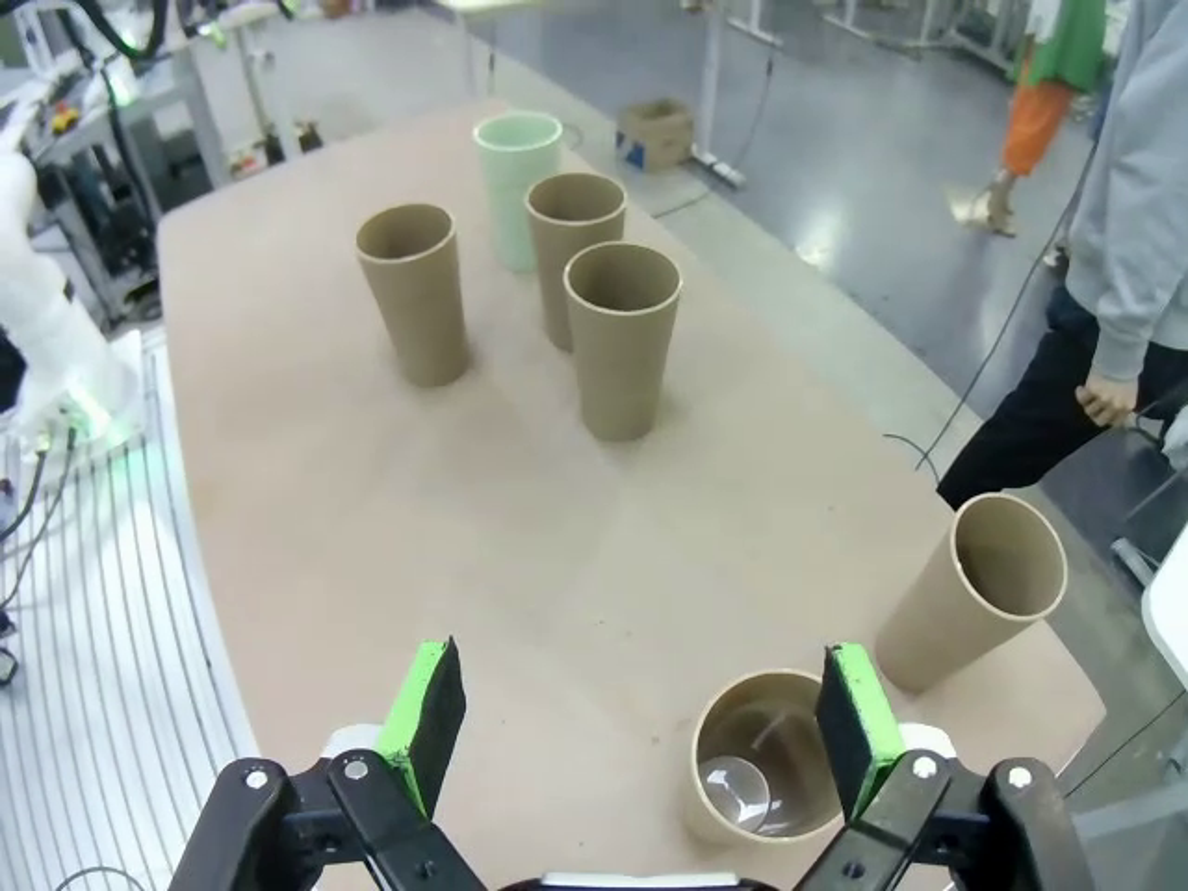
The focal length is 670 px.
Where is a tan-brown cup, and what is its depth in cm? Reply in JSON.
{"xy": [385, 240], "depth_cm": 55.6}
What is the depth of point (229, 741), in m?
0.558
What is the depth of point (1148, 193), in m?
0.541
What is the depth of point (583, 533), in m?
0.544
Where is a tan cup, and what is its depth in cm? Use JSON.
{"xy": [624, 286], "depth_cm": 53.8}
